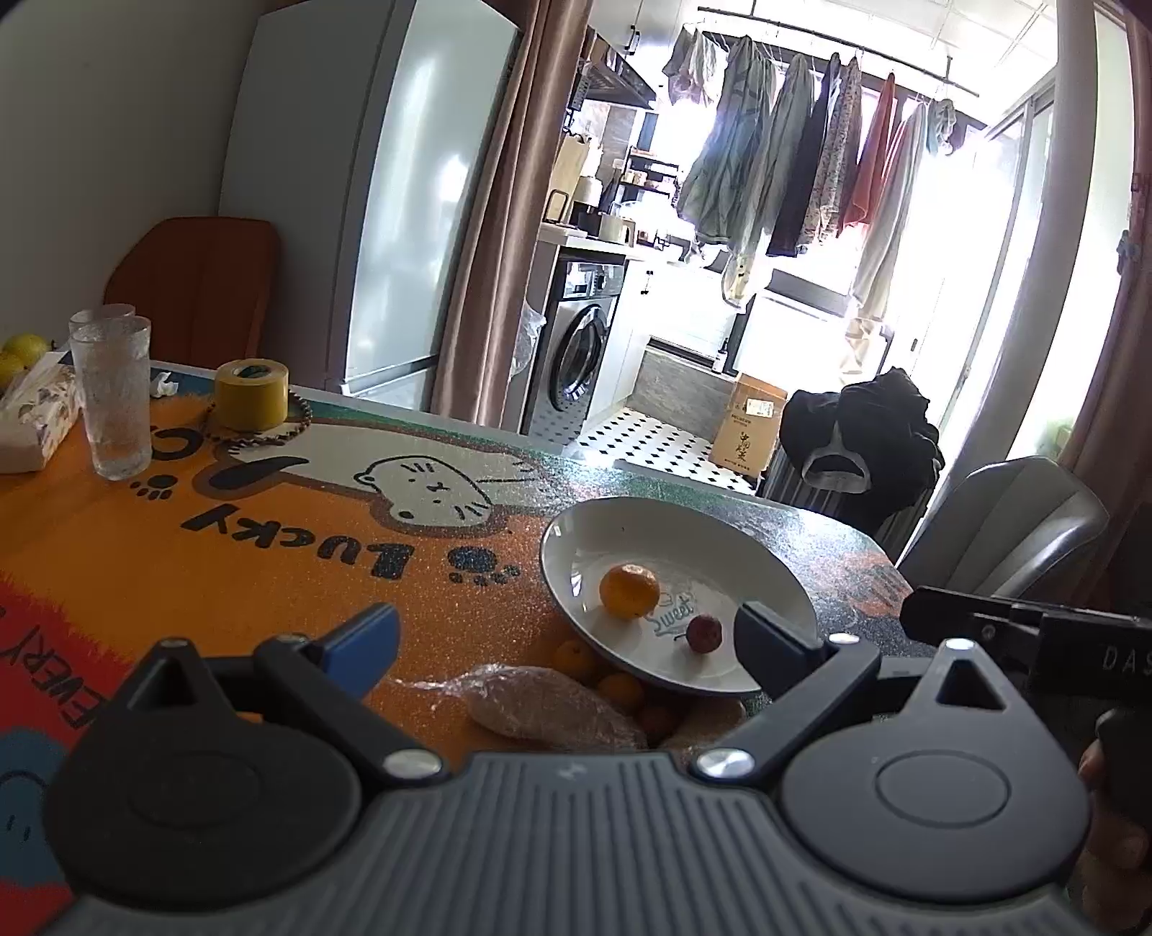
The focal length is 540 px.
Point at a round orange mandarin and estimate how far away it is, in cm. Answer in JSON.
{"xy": [628, 591], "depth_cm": 34.2}
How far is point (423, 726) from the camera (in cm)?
25.0
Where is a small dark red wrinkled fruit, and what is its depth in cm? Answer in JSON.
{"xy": [704, 632], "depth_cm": 33.3}
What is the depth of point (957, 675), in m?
0.074
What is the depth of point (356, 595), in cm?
32.0
